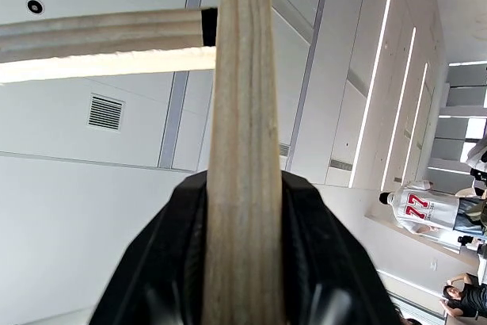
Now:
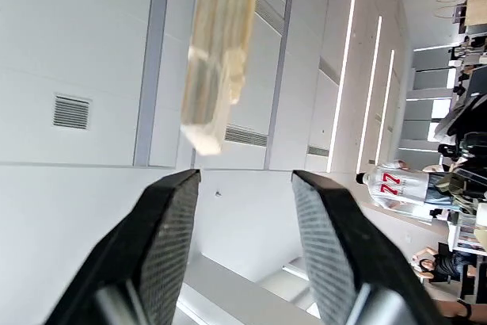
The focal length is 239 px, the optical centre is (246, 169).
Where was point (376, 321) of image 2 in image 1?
on the gripper
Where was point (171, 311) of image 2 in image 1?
on the gripper
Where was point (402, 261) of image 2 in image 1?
on the gripper
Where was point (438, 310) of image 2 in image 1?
on the gripper
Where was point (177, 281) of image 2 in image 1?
on the gripper
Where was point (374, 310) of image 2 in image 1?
on the gripper
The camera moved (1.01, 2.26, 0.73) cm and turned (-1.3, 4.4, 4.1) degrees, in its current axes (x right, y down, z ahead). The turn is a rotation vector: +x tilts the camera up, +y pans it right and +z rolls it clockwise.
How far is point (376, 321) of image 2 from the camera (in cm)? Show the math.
Match in image 1: it moves with the camera, so can't triangulate
Estimated depth ≈ 5.2 cm
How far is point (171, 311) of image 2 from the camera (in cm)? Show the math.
Match in image 1: it moves with the camera, so can't triangulate
Estimated depth ≈ 6.9 cm
